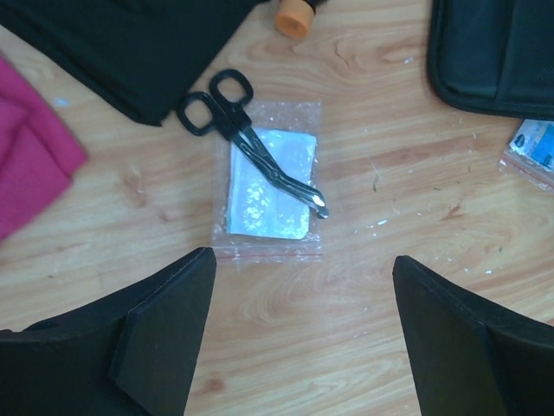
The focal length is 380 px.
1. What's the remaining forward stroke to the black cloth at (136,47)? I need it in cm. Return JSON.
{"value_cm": 18.0}
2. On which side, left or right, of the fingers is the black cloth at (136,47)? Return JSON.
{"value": "left"}
